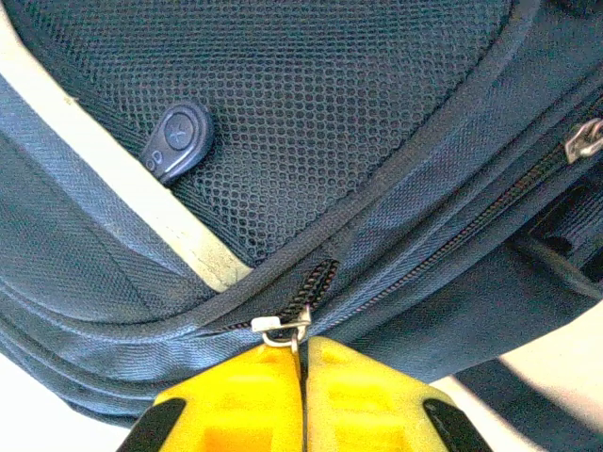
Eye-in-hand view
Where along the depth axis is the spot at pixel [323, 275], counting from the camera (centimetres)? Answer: 8.4 centimetres
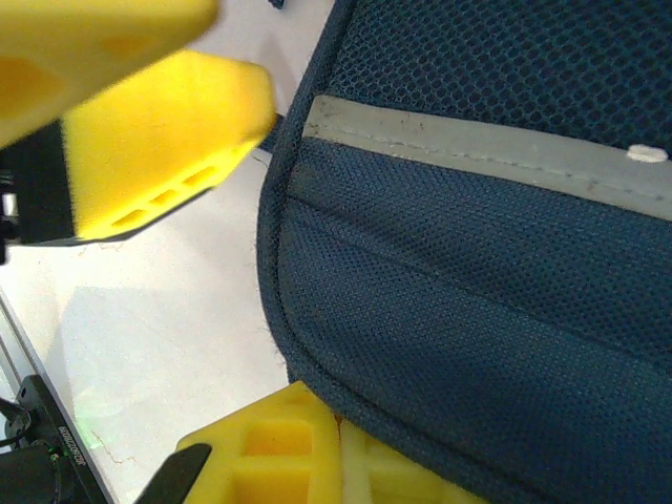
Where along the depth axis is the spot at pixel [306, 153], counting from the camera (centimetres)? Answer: 8.8 centimetres
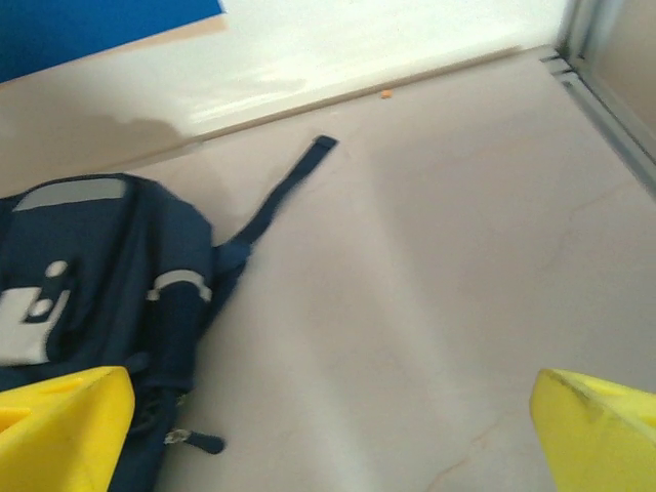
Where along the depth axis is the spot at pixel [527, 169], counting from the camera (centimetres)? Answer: 38.5 centimetres
